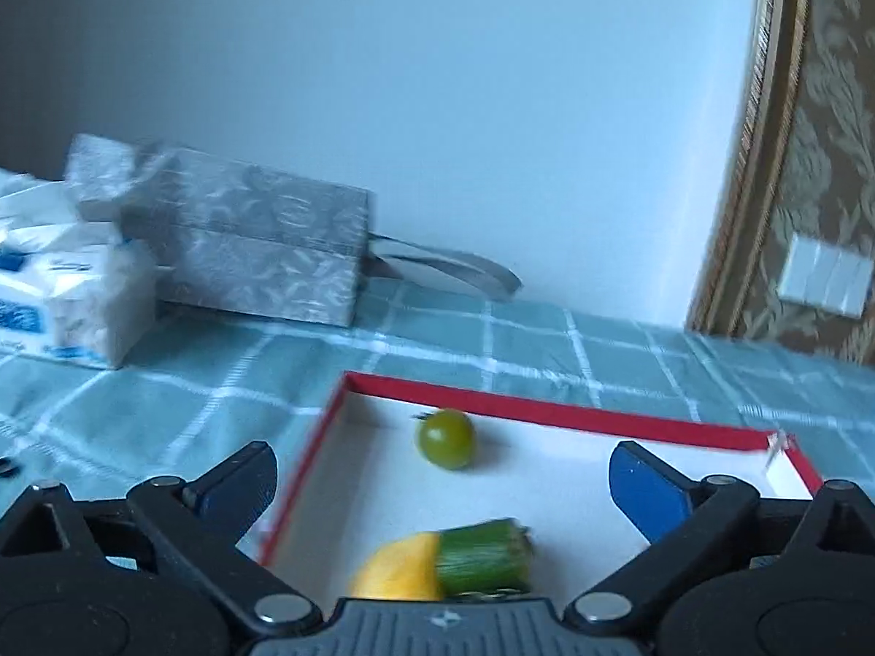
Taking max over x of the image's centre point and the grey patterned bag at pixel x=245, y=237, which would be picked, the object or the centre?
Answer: the centre
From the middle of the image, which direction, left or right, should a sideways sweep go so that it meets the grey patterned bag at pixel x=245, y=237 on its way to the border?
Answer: left
